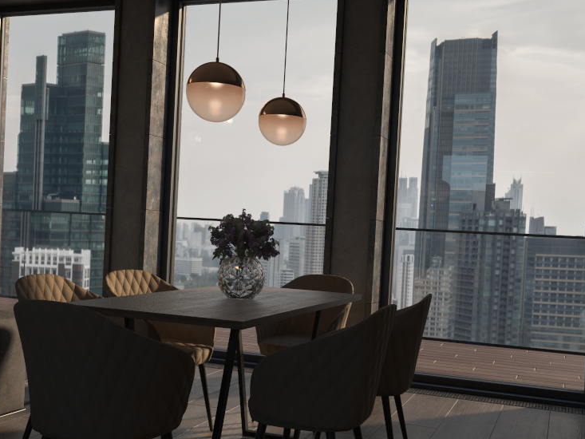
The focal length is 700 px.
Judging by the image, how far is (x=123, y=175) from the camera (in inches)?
230

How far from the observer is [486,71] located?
506cm

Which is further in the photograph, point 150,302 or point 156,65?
point 156,65

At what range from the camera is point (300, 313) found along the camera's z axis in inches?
115

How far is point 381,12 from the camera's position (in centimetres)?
506

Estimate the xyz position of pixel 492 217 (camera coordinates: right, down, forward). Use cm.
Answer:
(144, -1, 500)

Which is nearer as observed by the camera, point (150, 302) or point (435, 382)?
point (150, 302)

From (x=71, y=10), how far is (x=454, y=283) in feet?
13.5

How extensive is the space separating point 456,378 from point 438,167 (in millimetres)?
1549

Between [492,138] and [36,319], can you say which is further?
[492,138]

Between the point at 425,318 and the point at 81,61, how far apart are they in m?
4.45

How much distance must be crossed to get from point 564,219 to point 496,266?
563 millimetres

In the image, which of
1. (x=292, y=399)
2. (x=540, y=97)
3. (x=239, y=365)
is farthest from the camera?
(x=540, y=97)

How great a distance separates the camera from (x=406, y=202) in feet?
17.2

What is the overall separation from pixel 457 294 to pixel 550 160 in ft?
3.78

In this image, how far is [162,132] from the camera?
5913 mm

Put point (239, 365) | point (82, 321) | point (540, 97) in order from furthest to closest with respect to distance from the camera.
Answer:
point (540, 97), point (239, 365), point (82, 321)

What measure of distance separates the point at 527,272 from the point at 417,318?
2.19m

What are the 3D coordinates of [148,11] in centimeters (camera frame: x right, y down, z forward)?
(-115, -167, 581)

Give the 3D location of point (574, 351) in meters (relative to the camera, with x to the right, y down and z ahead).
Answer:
(1.95, 0.91, 4.76)

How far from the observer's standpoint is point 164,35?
232 inches

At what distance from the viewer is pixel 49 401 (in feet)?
7.25

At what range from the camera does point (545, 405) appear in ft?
15.3
